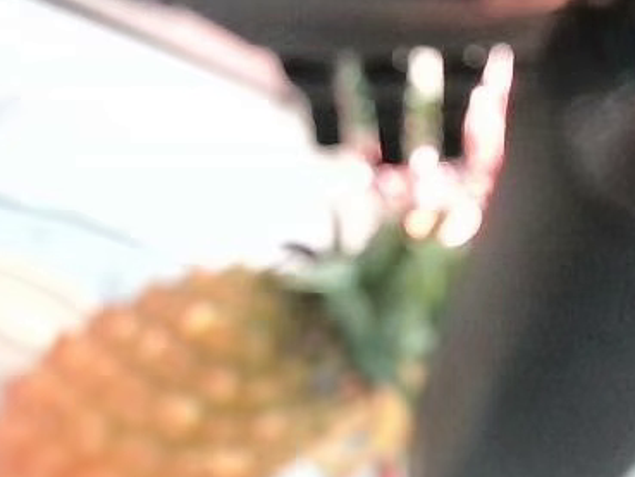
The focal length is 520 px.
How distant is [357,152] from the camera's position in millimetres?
145

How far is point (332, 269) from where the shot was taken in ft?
0.50

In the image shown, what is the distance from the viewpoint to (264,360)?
0.492 ft

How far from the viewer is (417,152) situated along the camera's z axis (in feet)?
0.46

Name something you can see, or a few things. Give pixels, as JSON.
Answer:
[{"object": "pineapple", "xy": [164, 408]}]

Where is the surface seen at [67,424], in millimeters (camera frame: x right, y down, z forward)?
(-63, 48, 158)

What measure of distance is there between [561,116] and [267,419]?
126 millimetres

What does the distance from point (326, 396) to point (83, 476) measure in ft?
0.21

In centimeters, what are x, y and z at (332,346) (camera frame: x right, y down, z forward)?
(0.5, 3.1, 15.3)

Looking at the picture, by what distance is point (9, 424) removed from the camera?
168mm

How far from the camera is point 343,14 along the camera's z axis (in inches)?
2.41

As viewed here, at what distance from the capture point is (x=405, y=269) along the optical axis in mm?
147

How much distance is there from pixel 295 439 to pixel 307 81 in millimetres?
98

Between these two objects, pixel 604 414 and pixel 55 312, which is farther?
pixel 55 312

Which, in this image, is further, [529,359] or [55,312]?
[55,312]

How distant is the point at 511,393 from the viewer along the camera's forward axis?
0.06 metres

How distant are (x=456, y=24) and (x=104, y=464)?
144 millimetres

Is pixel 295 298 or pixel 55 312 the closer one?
pixel 295 298
